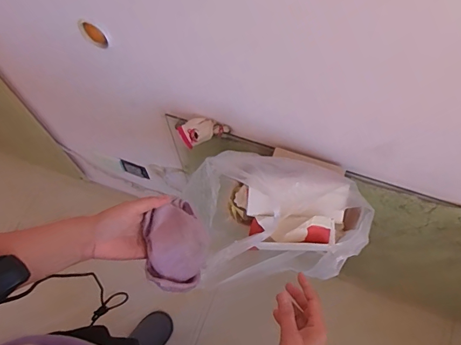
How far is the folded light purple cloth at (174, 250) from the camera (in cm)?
57.5
